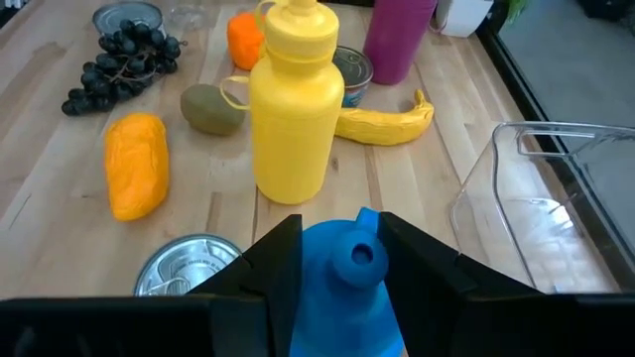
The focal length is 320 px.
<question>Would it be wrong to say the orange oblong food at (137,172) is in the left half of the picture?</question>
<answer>no</answer>
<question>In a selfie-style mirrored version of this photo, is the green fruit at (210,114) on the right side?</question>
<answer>yes</answer>
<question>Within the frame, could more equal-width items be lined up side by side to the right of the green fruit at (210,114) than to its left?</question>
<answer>yes</answer>
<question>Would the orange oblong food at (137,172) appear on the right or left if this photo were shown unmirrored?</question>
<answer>left</answer>
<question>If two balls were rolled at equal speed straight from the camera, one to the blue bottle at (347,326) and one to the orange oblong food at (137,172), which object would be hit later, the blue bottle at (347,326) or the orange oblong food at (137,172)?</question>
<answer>the orange oblong food</answer>
